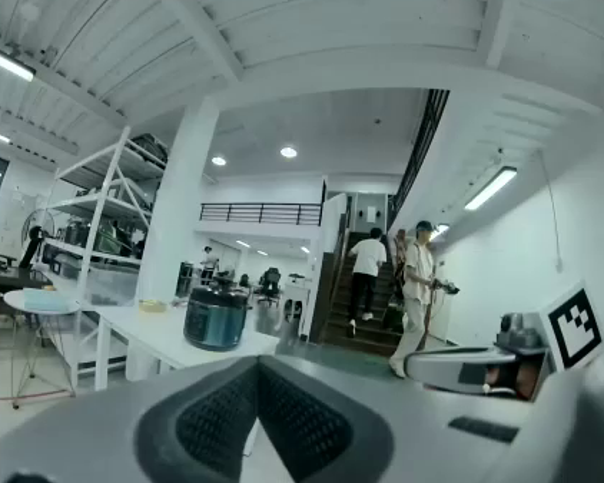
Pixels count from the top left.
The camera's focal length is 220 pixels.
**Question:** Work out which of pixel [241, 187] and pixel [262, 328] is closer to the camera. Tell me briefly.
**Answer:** Should be pixel [262, 328].

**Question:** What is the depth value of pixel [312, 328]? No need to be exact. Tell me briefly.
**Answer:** 2.9 m from the camera.

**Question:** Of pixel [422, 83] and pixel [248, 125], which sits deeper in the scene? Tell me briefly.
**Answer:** It would be pixel [248, 125].

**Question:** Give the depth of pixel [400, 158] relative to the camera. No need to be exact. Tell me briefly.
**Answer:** Roughly 7.0 m from the viewpoint.

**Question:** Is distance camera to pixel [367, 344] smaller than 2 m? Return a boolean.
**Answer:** false

